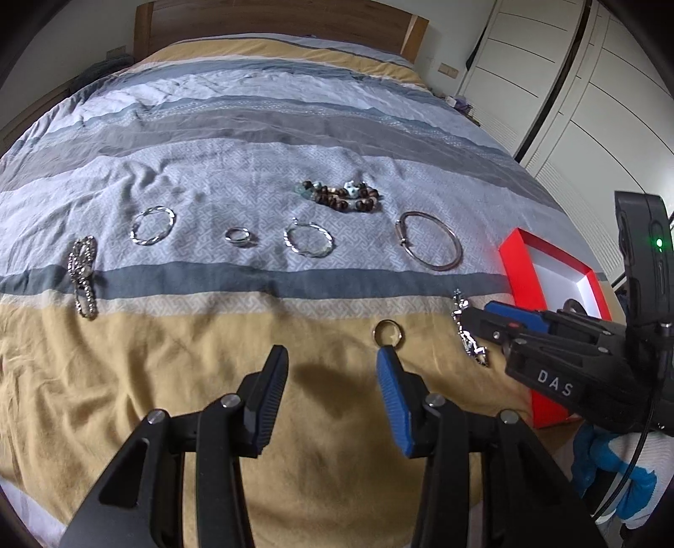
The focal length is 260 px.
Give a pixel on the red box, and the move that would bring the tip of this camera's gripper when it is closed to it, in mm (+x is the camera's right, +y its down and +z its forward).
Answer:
[520,278], offset (188, -40, 81)

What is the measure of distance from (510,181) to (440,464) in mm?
542

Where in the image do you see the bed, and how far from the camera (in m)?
(168, 363), 0.116 m

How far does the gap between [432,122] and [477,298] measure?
1.830 ft

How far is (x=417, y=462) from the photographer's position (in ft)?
0.379

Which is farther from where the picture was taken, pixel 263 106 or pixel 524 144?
pixel 524 144

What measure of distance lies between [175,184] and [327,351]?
0.202 m

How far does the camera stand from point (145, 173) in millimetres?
196

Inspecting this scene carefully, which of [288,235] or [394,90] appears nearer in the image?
[288,235]

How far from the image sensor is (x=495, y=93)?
1.135 m

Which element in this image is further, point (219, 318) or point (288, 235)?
point (288, 235)

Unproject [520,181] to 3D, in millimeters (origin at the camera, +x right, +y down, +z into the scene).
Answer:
(438, -241, 455)

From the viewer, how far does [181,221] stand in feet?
0.566

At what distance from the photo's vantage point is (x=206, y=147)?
23.7 centimetres

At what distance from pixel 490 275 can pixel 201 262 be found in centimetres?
25.1

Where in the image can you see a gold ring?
[387,331]

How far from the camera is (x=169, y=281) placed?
0.143m

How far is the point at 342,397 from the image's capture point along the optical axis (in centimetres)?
13.3

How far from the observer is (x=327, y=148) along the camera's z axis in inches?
11.12

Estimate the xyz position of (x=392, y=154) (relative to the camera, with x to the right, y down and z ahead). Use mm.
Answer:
(81, -178, 318)
